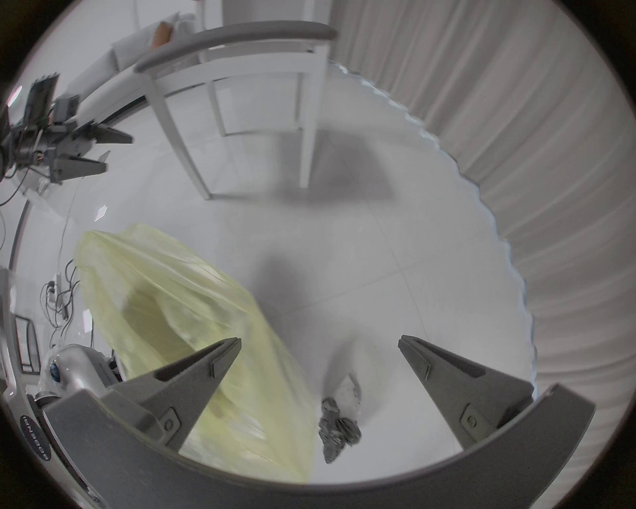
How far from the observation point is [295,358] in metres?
0.33
